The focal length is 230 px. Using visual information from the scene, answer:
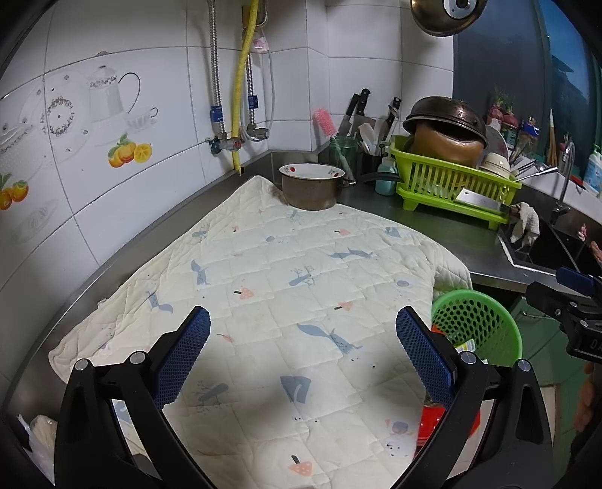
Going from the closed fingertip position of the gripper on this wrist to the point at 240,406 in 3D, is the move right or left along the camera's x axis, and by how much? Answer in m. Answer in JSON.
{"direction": "left", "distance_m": 0.081}

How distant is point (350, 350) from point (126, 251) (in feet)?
1.365

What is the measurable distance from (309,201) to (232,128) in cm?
29.4

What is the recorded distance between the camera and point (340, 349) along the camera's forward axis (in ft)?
1.012

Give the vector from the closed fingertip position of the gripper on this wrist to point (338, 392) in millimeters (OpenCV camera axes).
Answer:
(46, 161, 124)

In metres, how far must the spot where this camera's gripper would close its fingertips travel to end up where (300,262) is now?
0.334

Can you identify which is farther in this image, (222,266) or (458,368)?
(222,266)

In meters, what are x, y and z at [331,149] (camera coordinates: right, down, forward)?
(0.094, -0.314, 0.728)

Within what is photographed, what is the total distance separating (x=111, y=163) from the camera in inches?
11.03

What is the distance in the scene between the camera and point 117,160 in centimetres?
29.0

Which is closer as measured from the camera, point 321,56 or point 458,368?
point 458,368

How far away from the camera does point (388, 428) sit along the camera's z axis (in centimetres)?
20.5

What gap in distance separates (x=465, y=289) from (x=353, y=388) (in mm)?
390

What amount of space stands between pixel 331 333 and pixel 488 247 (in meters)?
0.505

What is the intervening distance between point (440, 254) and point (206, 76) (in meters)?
0.690

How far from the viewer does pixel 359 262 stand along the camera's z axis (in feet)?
1.492

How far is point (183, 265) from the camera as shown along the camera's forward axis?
0.453 m

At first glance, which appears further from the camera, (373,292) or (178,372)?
(373,292)

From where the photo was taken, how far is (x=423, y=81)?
0.609m

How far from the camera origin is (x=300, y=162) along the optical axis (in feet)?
2.457

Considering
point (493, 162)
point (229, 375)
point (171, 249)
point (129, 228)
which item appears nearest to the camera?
point (229, 375)

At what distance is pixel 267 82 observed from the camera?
60.8 cm

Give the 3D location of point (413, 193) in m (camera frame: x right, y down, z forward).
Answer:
(0.314, -0.142, 0.597)

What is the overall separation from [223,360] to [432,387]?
0.998 ft

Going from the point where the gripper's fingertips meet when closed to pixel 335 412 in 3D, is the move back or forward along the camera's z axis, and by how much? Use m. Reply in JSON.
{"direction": "forward", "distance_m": 0.102}

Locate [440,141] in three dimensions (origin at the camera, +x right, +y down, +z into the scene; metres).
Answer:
(0.357, -0.264, 0.486)

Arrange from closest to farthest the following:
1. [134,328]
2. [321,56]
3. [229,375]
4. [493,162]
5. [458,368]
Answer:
[458,368] → [229,375] → [134,328] → [493,162] → [321,56]
